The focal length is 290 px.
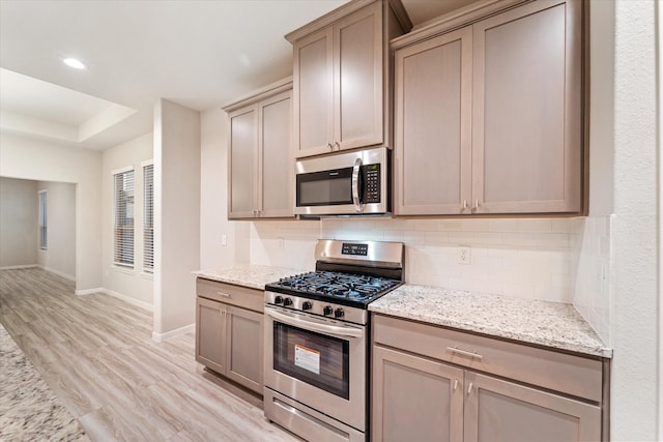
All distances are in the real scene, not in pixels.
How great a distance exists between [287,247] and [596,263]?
2.25 m

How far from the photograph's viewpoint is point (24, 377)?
0.77 m

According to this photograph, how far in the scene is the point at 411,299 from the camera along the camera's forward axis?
1710mm

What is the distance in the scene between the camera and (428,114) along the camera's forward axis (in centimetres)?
174

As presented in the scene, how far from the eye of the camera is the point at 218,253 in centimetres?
351

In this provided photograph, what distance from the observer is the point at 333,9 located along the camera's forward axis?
194 centimetres

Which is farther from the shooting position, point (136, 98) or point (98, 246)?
point (98, 246)

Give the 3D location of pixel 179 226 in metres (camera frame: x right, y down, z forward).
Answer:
(-1.85, 0.06, 3.52)

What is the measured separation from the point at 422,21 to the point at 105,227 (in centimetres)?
648

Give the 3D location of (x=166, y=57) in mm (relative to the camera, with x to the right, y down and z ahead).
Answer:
(-1451, -1437, 2545)

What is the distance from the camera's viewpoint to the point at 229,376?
7.79 ft

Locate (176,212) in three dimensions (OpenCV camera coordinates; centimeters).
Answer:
(-186, -10, 349)

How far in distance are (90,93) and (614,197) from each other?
4.54m

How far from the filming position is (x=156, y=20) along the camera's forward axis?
2076 mm

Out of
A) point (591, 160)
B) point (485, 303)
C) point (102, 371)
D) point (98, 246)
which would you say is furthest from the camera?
point (98, 246)

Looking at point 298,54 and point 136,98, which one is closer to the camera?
point 298,54

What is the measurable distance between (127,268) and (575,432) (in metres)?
6.08

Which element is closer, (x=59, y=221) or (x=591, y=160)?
(x=591, y=160)

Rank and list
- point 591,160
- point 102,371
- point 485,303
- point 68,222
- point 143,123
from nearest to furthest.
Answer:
point 591,160
point 485,303
point 102,371
point 143,123
point 68,222

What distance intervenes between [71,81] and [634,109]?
4.31 meters

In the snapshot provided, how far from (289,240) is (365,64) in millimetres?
1669

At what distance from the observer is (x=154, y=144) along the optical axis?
11.3 ft

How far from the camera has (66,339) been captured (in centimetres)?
348
